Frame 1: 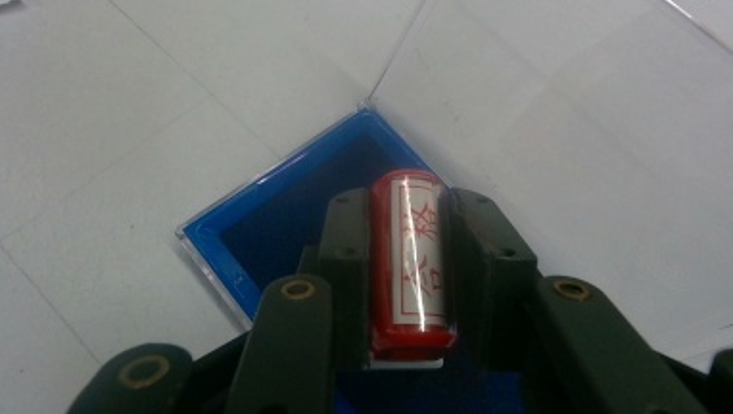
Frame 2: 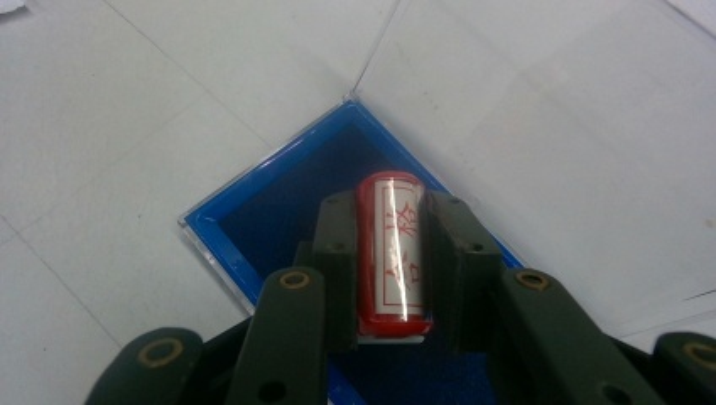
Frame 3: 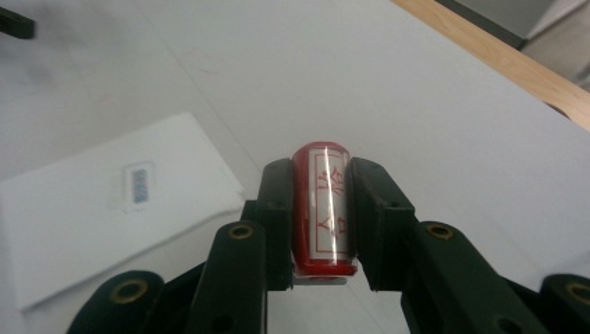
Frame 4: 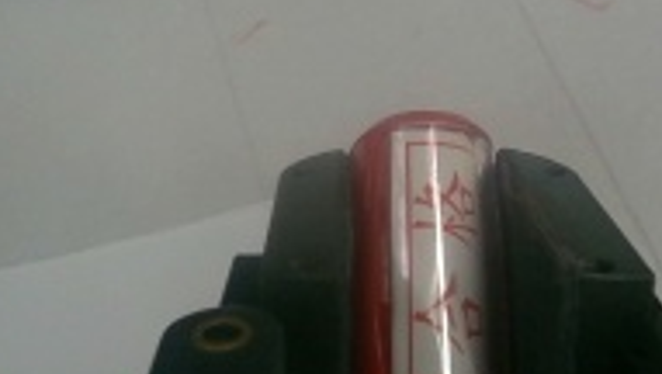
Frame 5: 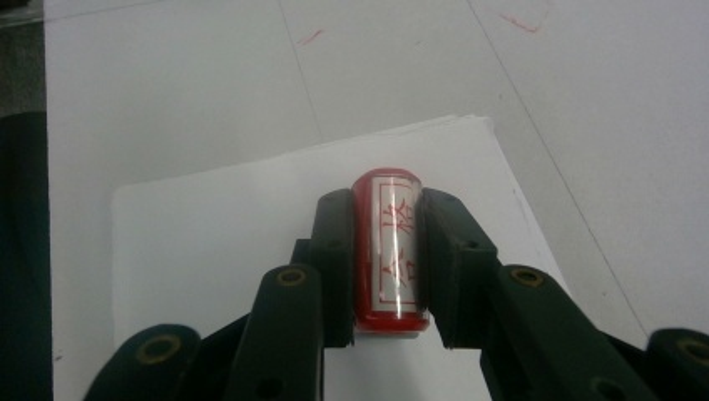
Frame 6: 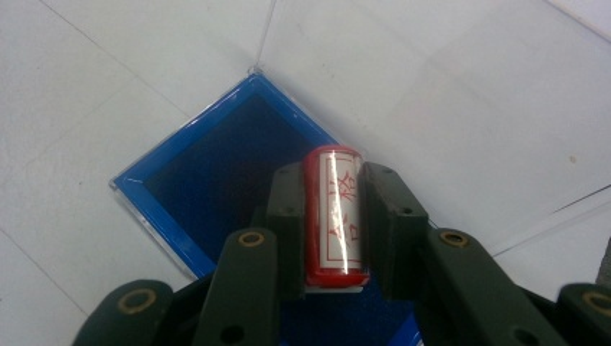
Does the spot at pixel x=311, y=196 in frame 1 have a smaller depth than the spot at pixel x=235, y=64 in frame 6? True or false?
True.
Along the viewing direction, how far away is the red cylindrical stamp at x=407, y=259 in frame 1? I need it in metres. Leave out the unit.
0.092
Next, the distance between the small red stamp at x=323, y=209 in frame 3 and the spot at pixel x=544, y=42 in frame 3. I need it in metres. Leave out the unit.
1.843
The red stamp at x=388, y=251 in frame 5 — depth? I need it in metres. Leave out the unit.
0.092
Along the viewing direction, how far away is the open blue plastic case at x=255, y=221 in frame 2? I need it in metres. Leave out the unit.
0.135
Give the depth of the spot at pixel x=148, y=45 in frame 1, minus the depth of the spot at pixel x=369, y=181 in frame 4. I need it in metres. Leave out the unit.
0.081
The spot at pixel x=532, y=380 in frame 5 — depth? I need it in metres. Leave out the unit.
0.054
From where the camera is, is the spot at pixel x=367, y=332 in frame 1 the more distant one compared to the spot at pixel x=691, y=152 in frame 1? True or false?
False.
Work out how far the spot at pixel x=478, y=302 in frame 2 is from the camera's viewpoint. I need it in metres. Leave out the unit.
0.076
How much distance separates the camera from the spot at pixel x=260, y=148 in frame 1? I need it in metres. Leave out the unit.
0.171
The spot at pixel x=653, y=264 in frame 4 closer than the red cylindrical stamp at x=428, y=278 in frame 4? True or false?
False.
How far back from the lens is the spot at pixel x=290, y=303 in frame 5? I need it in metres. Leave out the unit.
0.063
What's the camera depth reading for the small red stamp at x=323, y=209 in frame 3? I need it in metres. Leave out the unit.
0.092
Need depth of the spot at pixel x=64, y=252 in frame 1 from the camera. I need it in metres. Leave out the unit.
0.147
